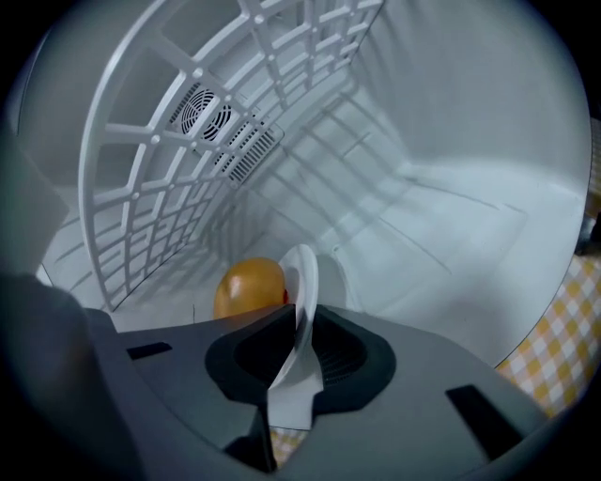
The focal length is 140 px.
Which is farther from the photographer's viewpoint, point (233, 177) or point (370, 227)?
point (233, 177)

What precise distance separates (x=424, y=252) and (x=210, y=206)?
0.892 ft

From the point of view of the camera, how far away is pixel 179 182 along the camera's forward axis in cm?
8.6

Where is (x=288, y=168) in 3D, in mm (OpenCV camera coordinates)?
(-18, -94, 182)

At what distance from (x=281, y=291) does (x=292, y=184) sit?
0.140 meters

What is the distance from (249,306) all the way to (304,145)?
0.196 m

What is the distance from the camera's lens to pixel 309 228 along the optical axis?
21.6cm

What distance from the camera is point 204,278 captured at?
0.633ft

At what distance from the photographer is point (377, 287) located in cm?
10.9

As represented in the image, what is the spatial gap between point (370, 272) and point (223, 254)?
0.764 feet

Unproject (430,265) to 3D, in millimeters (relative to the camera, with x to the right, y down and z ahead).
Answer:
(96, 21, 84)

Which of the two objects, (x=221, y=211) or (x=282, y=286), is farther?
(x=221, y=211)

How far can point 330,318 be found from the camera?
8.2 centimetres

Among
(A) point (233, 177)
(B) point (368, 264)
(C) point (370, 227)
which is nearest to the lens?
(B) point (368, 264)

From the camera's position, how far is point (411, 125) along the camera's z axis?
0.413 ft

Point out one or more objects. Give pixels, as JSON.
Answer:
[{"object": "fridge floor", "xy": [452, 235]}]

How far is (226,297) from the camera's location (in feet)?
0.369

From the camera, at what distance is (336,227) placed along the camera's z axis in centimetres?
21.0
